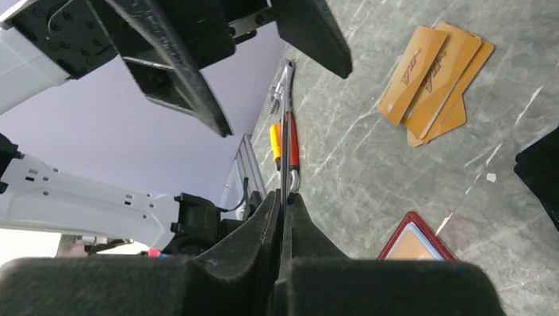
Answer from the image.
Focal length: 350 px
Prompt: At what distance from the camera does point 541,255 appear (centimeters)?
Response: 18.0 cm

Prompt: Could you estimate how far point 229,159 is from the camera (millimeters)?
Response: 817 mm

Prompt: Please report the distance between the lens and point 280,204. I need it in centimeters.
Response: 12.4 cm

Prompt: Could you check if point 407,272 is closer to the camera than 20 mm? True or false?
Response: false

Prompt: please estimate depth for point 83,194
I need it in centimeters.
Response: 42.7 cm

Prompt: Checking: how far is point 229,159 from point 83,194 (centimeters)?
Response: 41.0 cm

